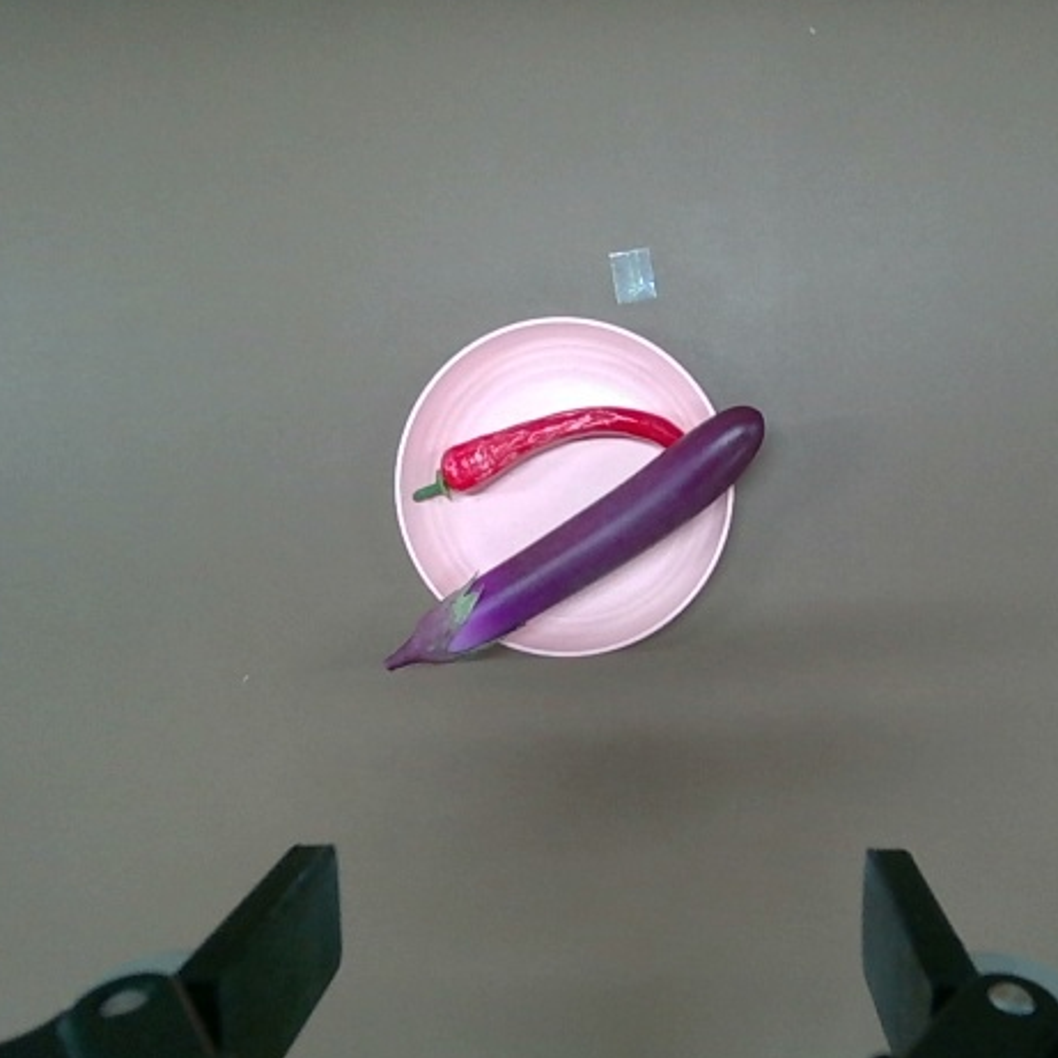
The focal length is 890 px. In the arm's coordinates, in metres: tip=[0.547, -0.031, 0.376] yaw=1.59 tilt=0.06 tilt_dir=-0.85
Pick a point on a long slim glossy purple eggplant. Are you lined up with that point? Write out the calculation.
Long slim glossy purple eggplant: at (696, 469)
Going straight down, the gripper lands at: (673, 555)
Gap right in the picture ≈ 0.015 m
Gap up in the picture ≈ 0.054 m
Picture right, in the arm's axes = (cos(yaw), sin(yaw)) = (cos(1.59), sin(1.59)) = (-0.019, 1.000)
Picture up, in the arm's axes = (-sin(yaw), cos(yaw)) = (-1.000, -0.019)
Move = gap right × picture right + gap up × picture up = 0.015 × (-0.019, 1.000) + 0.054 × (-1.000, -0.019) = (-0.054, 0.014) m
Target = tip + move = (0.547, -0.031) + (-0.054, 0.014) = (0.493, -0.017) m
Length of the move = √((-0.054)² + 0.014²) = 0.056 m
Lined up (within 0.02 m)? 0.056 ≥ 0.02, so no
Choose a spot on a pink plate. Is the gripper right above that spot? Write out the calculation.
Pink plate: at (545, 366)
Going straight down, the gripper lands at: (673, 555)
Gap right in the picture ≈ -0.073 m
Gap up in the picture ≈ 0.114 m
Picture right, in the arm's axes = (cos(yaw), sin(yaw)) = (cos(1.59), sin(1.59)) = (-0.019, 1.000)
Picture up, in the arm's axes = (-sin(yaw), cos(yaw)) = (-1.000, -0.019)
Move = gap right × picture right + gap up × picture up = -0.073 × (-0.019, 1.000) + 0.114 × (-1.000, -0.019) = (-0.113, -0.075) m
Target = tip + move = (0.547, -0.031) + (-0.113, -0.075) = (0.434, -0.106) m
Length of the move = √((-0.113)² + (-0.075)²) = 0.136 m
Lined up (within 0.02 m)? 0.136 ≥ 0.02, so no
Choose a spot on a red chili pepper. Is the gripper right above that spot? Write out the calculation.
Red chili pepper: at (467, 464)
Going straight down, the gripper lands at: (673, 555)
Gap right in the picture ≈ -0.119 m
Gap up in the picture ≈ 0.057 m
Picture right, in the arm's axes = (cos(yaw), sin(yaw)) = (cos(1.59), sin(1.59)) = (-0.019, 1.000)
Picture up, in the arm's axes = (-sin(yaw), cos(yaw)) = (-1.000, -0.019)
Move = gap right × picture right + gap up × picture up = -0.119 × (-0.019, 1.000) + 0.057 × (-1.000, -0.019) = (-0.055, -0.120) m
Target = tip + move = (0.547, -0.031) + (-0.055, -0.120) = (0.492, -0.151) m
Length of the move = √((-0.055)² + (-0.120)²) = 0.132 m
Lined up (within 0.02 m)? 0.132 ≥ 0.02, so no
